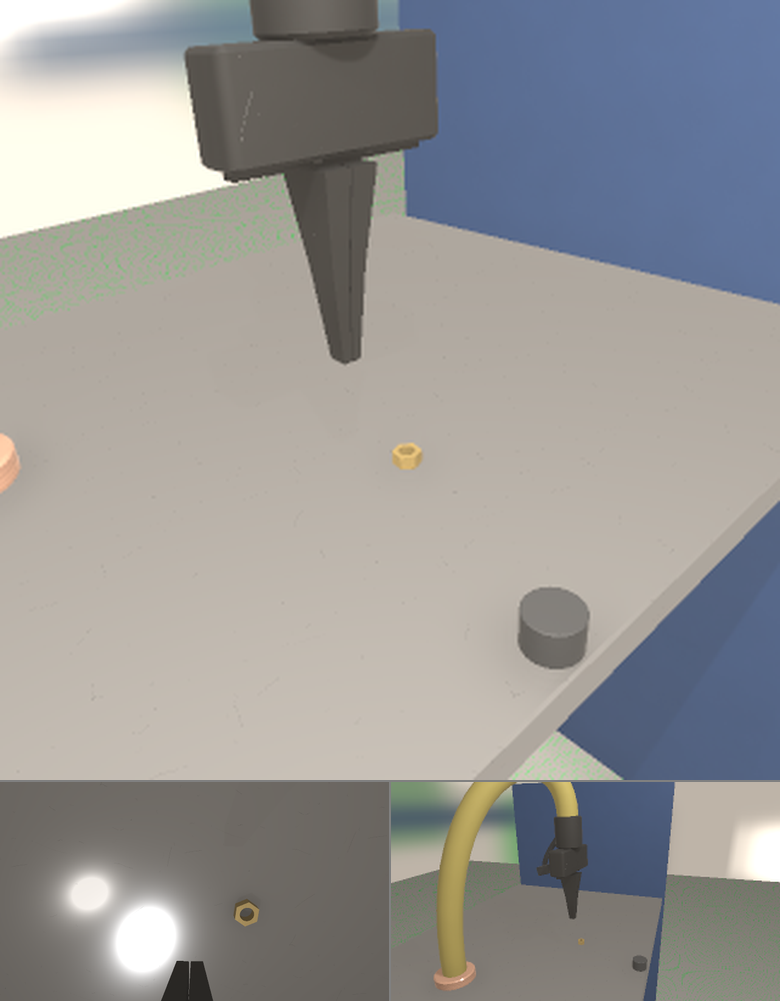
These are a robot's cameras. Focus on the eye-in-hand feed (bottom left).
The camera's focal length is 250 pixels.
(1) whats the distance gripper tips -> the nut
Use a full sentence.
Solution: The Euclidean distance from the gripper fingertips to the nut is 0.106 m.
